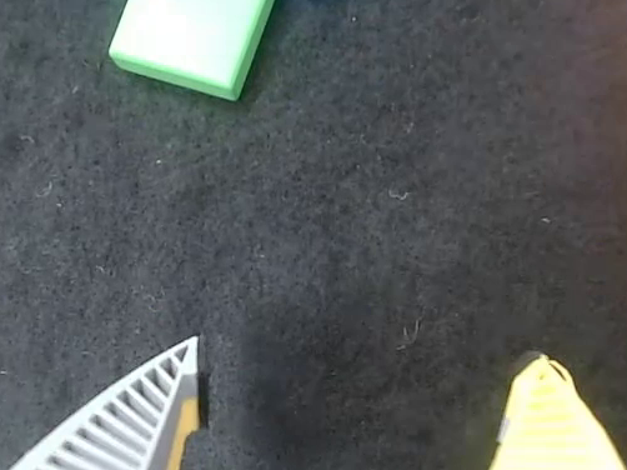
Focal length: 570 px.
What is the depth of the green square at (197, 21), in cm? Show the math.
Physical span ≈ 3.5 cm
Endpoints: (128, 1), (259, 39)
Span in pixels = sqrt((259 - 128)^2 + (39 - 1)^2) = 136 px
Depth = focal length * physical span / span in pixels = 570 * 3.5 / 136 = 14.7 cm
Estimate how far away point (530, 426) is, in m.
0.095
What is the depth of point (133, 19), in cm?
14.5
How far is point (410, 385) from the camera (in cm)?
13.0
